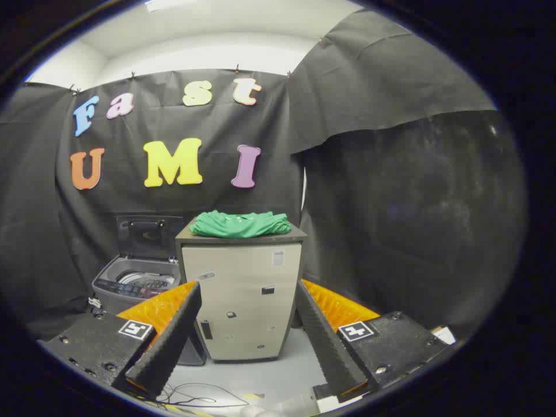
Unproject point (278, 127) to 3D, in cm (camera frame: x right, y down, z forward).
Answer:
(2.0, -57.5, 106.2)

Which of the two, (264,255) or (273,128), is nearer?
(264,255)

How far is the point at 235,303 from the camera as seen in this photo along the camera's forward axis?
51.9 centimetres

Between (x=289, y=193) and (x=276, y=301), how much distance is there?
0.702m

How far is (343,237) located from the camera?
2.699 feet

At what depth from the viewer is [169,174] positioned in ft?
3.076

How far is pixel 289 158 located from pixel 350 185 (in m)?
0.450

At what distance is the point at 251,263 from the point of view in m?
0.509

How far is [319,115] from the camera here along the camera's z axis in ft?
2.497

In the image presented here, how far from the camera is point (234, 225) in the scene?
0.527 metres

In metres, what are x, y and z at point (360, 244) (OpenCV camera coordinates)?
(0.356, 0.170, 0.727)

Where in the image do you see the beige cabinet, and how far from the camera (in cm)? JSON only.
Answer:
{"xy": [242, 301], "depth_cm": 52.5}

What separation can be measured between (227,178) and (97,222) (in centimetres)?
97.6

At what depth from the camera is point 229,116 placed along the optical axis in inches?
38.94

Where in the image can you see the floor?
(248, 376)

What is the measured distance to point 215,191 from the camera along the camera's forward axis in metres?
1.049

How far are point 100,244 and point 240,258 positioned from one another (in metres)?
1.155

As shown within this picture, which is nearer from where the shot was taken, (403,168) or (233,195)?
(403,168)

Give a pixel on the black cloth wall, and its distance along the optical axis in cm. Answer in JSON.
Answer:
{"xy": [410, 231], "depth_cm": 50.5}

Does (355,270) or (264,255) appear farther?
(355,270)
